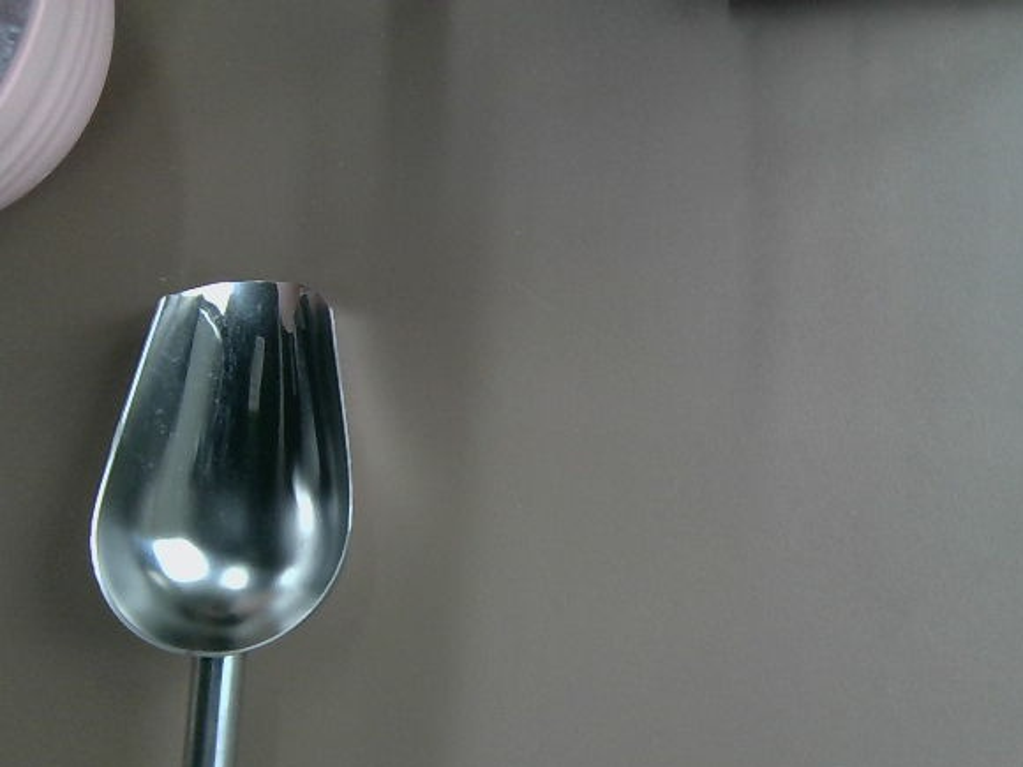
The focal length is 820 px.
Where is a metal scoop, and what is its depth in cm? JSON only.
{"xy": [219, 478], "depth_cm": 32.0}
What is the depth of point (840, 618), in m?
0.34
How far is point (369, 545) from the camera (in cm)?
34.3
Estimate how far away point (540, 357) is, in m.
0.34
